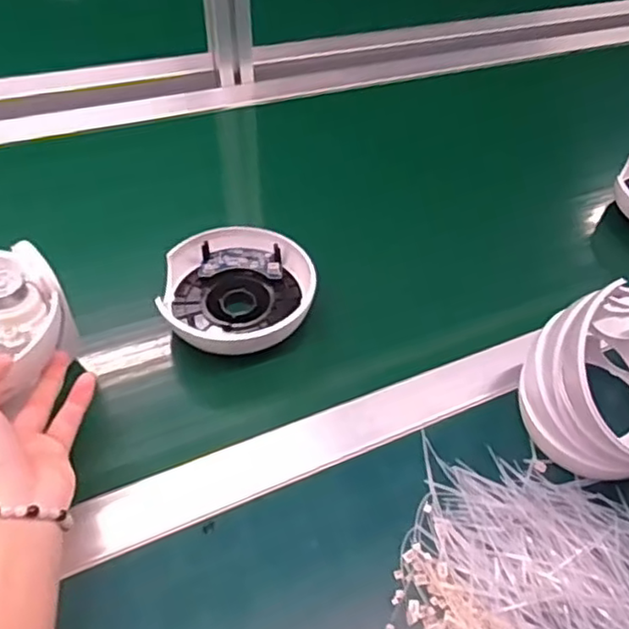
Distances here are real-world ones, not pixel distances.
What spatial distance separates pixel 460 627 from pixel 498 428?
0.469 ft

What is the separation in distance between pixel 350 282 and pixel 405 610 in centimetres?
67.3

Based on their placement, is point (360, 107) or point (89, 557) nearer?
point (89, 557)

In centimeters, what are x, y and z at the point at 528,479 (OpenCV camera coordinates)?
(14.8, 11.4, 42.4)

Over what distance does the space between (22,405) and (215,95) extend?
1.515 feet

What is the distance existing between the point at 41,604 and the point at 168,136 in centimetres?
51.0

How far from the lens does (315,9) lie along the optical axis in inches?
67.99

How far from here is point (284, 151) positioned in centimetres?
99.3

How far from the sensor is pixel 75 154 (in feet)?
2.251

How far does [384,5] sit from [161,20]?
0.716 metres

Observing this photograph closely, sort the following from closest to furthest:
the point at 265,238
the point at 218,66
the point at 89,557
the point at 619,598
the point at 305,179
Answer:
the point at 619,598, the point at 89,557, the point at 265,238, the point at 218,66, the point at 305,179

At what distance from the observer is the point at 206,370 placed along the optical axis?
52.2cm

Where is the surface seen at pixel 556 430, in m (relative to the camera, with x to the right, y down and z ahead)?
(0.162, 0.077, 0.405)

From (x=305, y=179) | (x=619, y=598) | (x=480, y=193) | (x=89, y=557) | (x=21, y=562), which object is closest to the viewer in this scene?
(x=21, y=562)

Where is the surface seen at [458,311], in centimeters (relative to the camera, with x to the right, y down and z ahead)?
(21.1, -0.5, 90.2)

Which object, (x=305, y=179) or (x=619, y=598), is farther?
(x=305, y=179)

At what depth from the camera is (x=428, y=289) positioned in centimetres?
92.8

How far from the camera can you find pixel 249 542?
39.9cm

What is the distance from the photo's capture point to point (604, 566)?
384 mm

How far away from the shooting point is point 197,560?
1.293 feet

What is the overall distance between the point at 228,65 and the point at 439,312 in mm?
443

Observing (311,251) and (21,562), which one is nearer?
(21,562)

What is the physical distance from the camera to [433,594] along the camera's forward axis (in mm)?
376
